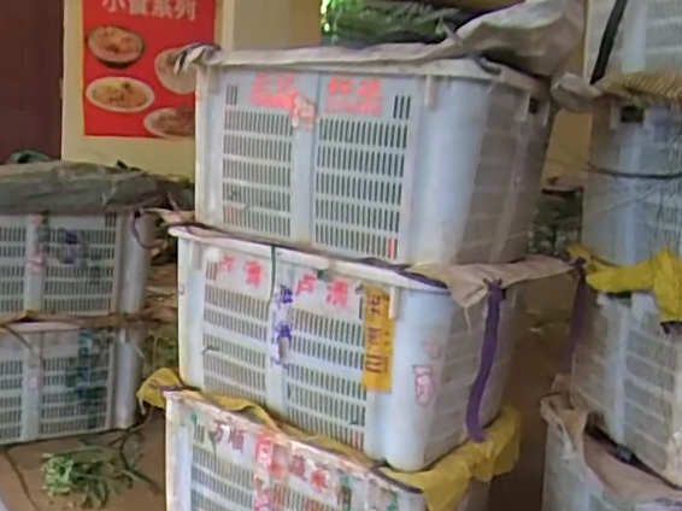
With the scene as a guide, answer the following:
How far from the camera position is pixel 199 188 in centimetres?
152.8

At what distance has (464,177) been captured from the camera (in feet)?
3.835

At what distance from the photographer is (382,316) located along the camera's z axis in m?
1.193

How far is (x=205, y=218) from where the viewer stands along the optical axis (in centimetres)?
152.1

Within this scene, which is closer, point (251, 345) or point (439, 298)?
point (439, 298)

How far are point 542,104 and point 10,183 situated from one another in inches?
57.22

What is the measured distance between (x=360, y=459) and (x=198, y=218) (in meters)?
0.657

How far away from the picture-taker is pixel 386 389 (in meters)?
1.204

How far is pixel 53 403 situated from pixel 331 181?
4.175ft

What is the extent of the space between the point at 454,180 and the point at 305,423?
546 mm

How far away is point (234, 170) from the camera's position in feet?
4.750

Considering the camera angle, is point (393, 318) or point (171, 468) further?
point (171, 468)

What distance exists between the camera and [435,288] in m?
1.146

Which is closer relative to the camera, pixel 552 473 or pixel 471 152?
pixel 471 152

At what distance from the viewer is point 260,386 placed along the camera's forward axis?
1375 millimetres

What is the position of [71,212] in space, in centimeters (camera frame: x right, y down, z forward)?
(-78.6, -12.5, 200.1)

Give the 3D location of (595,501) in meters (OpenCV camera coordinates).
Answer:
(0.528, 0.510, 1.420)

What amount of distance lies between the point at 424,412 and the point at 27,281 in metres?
1.323

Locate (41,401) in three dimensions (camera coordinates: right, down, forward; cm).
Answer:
(-89.0, 43.5, 203.7)

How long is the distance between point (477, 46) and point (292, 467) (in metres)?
0.837

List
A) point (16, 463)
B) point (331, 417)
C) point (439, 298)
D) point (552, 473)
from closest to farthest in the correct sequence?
1. point (439, 298)
2. point (331, 417)
3. point (552, 473)
4. point (16, 463)

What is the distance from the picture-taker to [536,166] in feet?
4.683

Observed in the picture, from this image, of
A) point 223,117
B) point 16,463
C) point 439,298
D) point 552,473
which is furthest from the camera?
point 16,463
